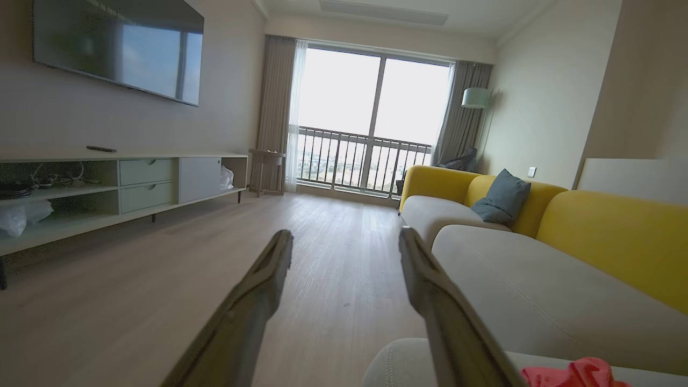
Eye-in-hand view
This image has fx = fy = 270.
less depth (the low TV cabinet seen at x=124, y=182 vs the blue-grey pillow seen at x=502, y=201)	the low TV cabinet
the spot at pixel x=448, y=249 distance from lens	1.4 m
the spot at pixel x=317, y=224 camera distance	2.4 m
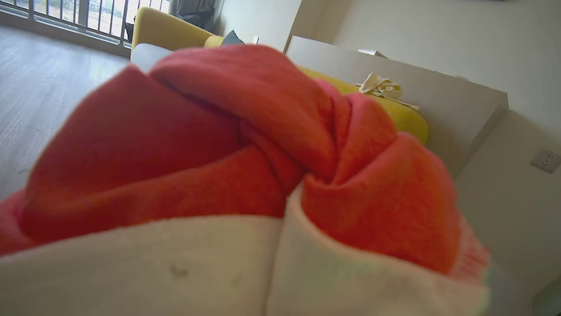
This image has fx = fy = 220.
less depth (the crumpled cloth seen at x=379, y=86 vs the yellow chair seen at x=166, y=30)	the crumpled cloth
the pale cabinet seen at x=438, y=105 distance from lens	1.0 m
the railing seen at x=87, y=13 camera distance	2.4 m
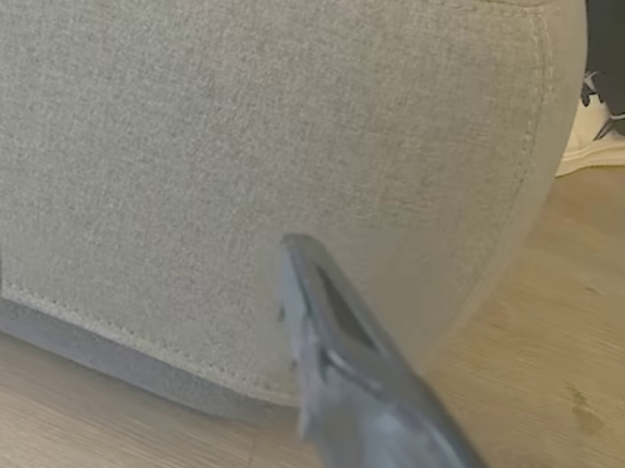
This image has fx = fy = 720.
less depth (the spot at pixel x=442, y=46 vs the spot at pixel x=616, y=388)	the spot at pixel x=442, y=46
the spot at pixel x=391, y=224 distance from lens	0.3 m
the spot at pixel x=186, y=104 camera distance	0.3 m
